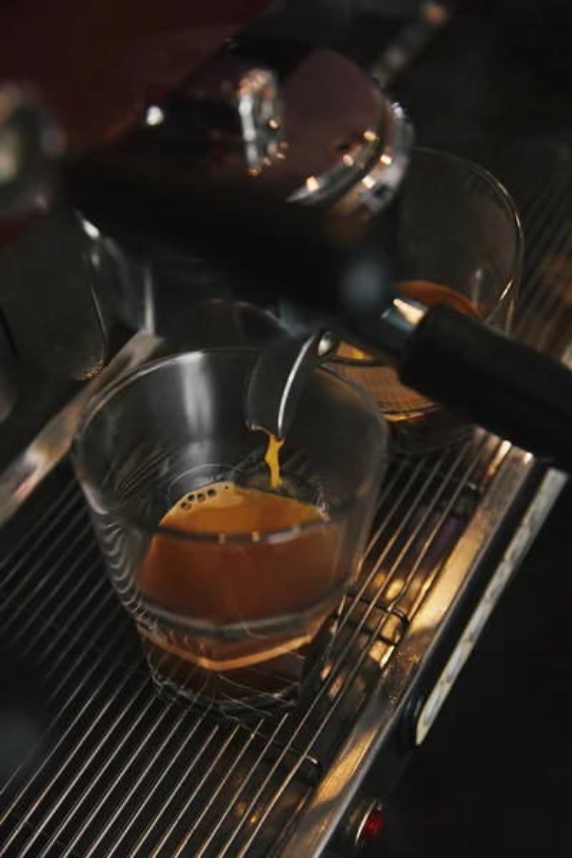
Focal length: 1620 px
Work out how far the glass cup rim at (206, 535) is from point (183, 87). Use a full sentence. The vector from the glass cup rim at (206, 535) to point (183, 87) has a length of 4.7 inches.
Work out whether the glass cup at (228, 569) or point (423, 126) is the more distant one. Use a full sentence. Between the glass cup at (228, 569) and point (423, 126), the object deeper in the scene is point (423, 126).
Is distance camera to the portafilter spout smaller than 7 inches? True or false? False.
what's the real distance the glass cup at (228, 569) to the portafilter spout at (283, 379)
Use a full sentence. The glass cup at (228, 569) and the portafilter spout at (283, 379) sit about 2.1 inches from each other.
